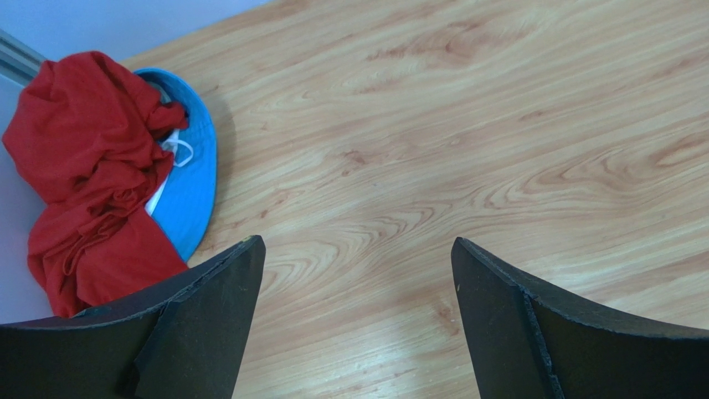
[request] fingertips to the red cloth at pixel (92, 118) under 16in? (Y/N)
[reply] Y
